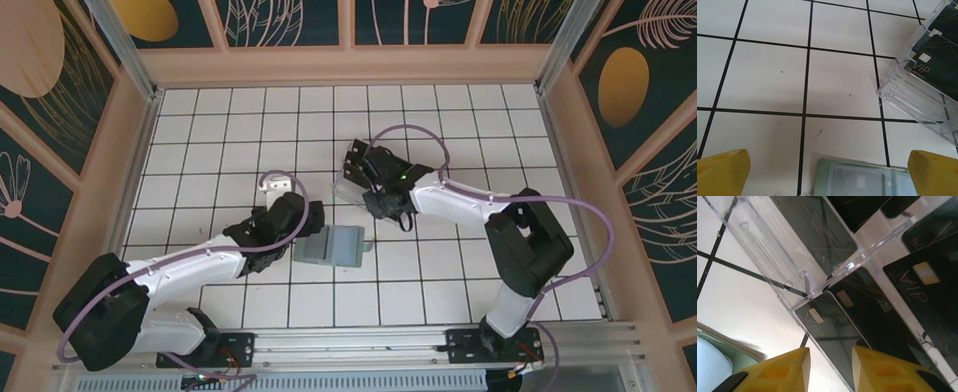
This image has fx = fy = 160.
Prompt: How far away from the viewer does the black credit card located at [937, 53] sit?
Response: Depth: 17.7 centimeters.

Prompt: Is the black credit card located at [937, 53] leftwards compared to the claw? True or false?
Response: False

Prompt: What is the vertical displacement of the black credit card located at [937, 53] from the gripper axis in the gripper frame?
Response: 3.9 centimeters up.

